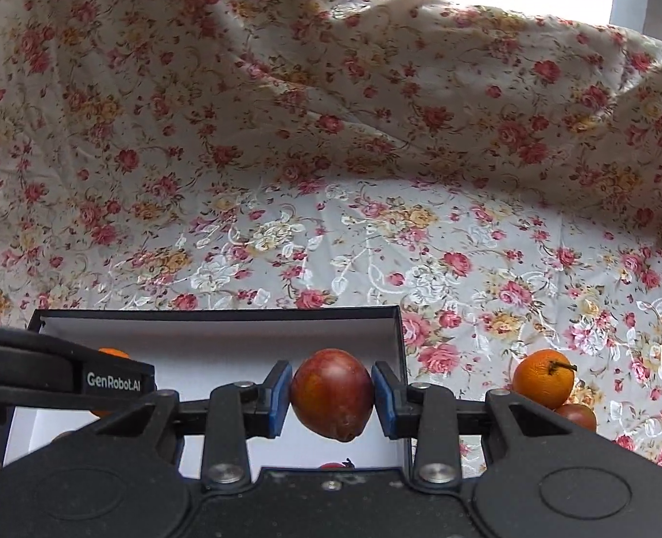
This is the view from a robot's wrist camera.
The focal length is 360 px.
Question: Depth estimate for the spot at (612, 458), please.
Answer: 48 millimeters or so.

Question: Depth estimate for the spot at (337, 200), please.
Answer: 349 millimeters or so.

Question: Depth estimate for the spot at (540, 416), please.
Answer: 72 millimeters or so.

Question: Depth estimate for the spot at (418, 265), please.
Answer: 289 millimeters or so.

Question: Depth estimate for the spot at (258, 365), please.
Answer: 244 millimeters or so.

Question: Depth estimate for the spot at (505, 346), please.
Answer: 235 millimeters or so.

